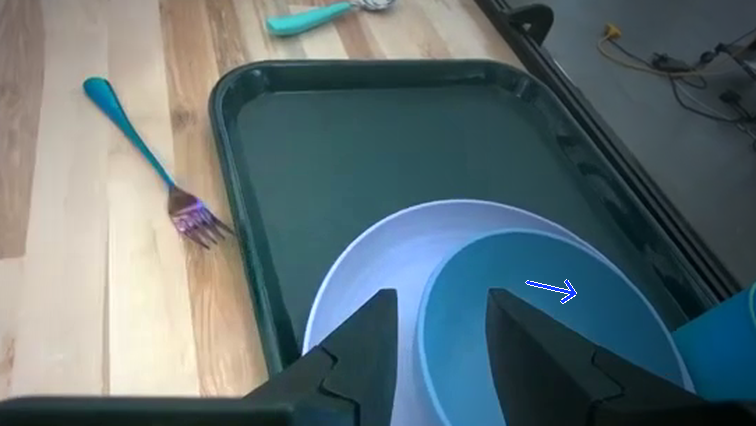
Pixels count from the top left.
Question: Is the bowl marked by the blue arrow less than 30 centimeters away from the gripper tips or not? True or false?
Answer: true

